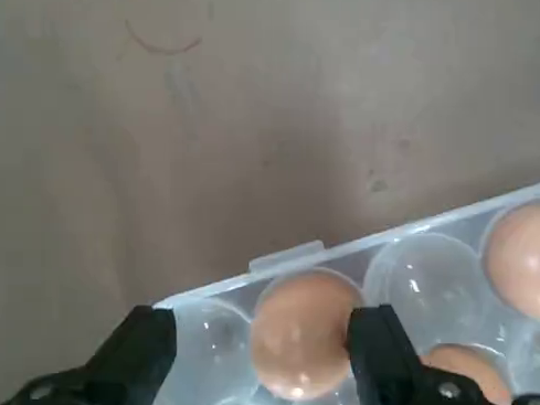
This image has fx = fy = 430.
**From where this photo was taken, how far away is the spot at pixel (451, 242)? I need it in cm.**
Approximately 16.7 cm.

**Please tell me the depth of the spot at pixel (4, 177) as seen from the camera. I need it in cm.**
21.4 cm.

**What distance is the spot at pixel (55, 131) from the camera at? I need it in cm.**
That's 20.8 cm.

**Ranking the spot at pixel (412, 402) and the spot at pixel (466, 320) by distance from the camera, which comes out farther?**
I think the spot at pixel (466, 320).

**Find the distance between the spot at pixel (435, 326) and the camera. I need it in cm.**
About 17.8 cm.

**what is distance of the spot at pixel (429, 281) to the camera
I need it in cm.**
It's 17.9 cm away.

